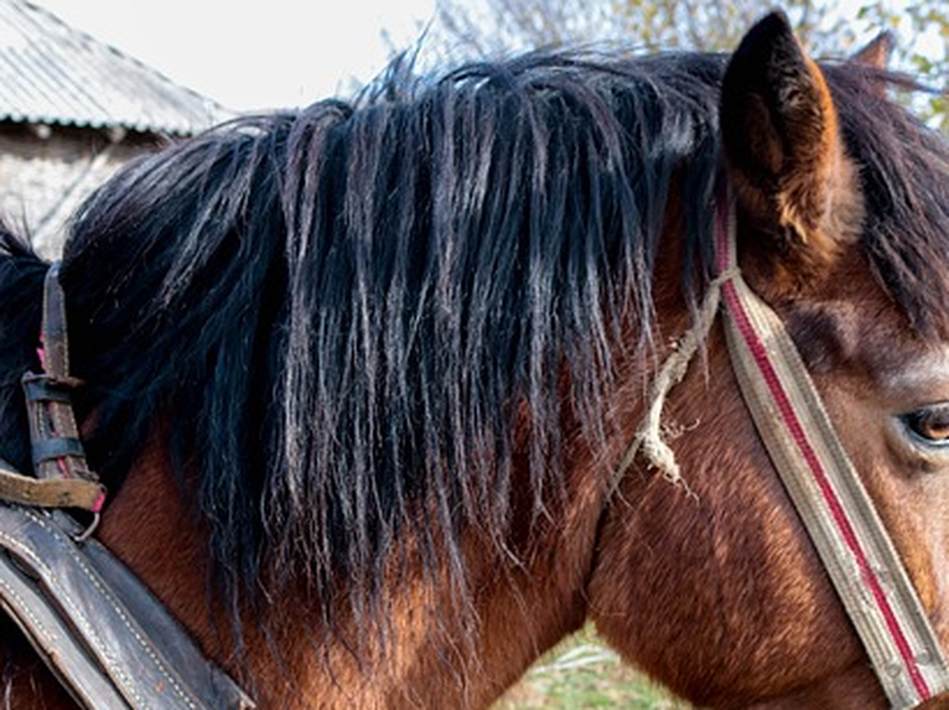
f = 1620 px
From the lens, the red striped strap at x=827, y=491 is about 43.6 inches away.
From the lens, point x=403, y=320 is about 43.1 inches away.
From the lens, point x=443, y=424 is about 43.0 inches away.
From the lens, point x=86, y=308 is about 46.0 inches away.
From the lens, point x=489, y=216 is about 43.8 inches away.
